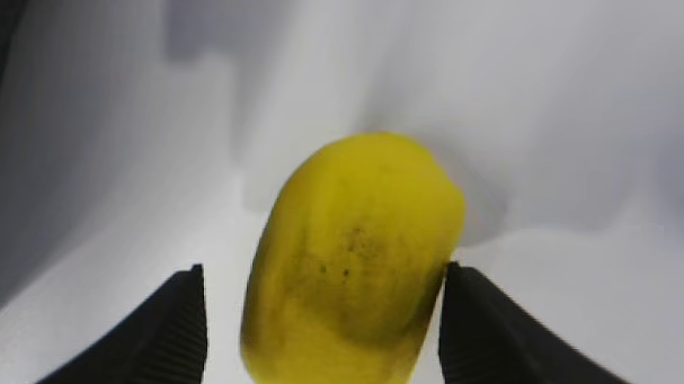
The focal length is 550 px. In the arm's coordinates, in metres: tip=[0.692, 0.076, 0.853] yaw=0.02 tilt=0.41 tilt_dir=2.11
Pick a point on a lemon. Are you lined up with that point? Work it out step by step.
Lemon: at (353, 278)
Where the gripper would land: (320, 305)
Gap right in the image ~ 0.008 m
Gap up in the image ~ 0.007 m
Image right, in the arm's axes = (cos(yaw), sin(yaw)) = (cos(0.02), sin(0.02)) = (1.000, 0.020)
Image up, in the arm's axes = (-sin(yaw), cos(yaw)) = (-0.020, 1.000)
Move = gap right * image right + gap up * image up = 0.008 * (1.000, 0.020) + 0.007 * (-0.020, 1.000) = (0.008, 0.007) m
New position = tip + move = (0.692, 0.076) + (0.008, 0.007) = (0.700, 0.083) m
Length of the move = sqrt(0.008**2 + 0.007**2) = 0.011 m
Lined up (within 0.02 m)? 0.011 < 0.02, so yes
